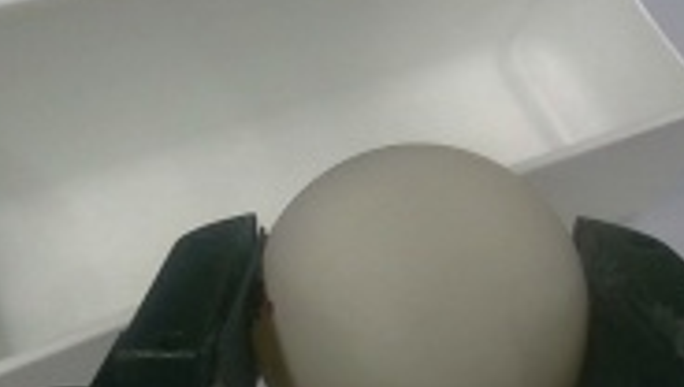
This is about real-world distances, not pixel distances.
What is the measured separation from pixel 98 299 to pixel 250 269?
0.193 meters

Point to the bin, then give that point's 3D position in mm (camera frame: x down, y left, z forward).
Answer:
(105, 113), at (-26, 76, 262)

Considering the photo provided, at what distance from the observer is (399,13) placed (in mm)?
288

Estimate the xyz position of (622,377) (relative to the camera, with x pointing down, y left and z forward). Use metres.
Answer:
(0.019, -0.029, 0.083)

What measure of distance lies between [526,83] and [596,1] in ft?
0.140

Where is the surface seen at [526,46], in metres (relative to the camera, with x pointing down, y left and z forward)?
(-0.059, -0.075, 0.334)

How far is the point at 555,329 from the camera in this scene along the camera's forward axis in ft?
0.285

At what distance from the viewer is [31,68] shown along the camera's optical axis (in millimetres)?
231

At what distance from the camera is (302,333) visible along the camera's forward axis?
0.283 ft

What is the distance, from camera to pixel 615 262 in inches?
3.56

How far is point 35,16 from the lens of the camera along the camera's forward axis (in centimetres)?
21.5

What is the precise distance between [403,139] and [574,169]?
0.107 m

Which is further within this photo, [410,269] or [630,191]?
[630,191]

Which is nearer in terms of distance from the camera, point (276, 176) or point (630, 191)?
point (630, 191)

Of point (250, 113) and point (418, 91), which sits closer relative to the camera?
point (250, 113)

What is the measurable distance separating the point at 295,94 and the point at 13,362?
164 millimetres

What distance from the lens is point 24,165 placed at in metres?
0.264

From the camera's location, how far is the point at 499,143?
0.318 metres
